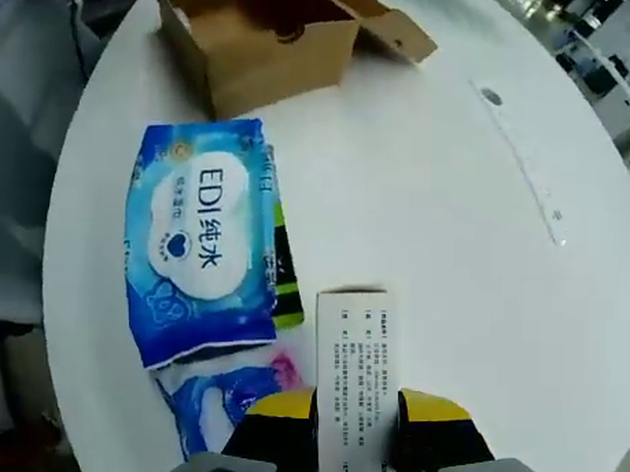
Question: How far away does the blue wipes pack at <199, 239> sit from the point where this was shot, in millimeters? A rough figure will do.
Answer: 181

Question: How far away does the box at <261, 26> sit from the point where this was shot, in millimeters? A rough figure will do.
Answer: 335

Question: How far away does the spot at pixel <563, 312> sit from the point where this was shot, in millimeters? A rough figure will do.
Answer: 242

Question: How far away does the white printed pack at <354, 356> sit from the point where this was shot, in millimeters? A rough figure will do.
Answer: 89

Question: How far away does the spot at pixel <212, 196> sit from the point where this was shot, in millimeters? A rough figure will do.
Answer: 194

Question: How far away does the spot at pixel <196, 126> sit from the point where this was shot, in millimeters? A rough figure will do.
Answer: 204

Question: From where this photo was taken, how far away is the spot at pixel <439, 163>, in millimeters? A rough figure will do.
Answer: 282

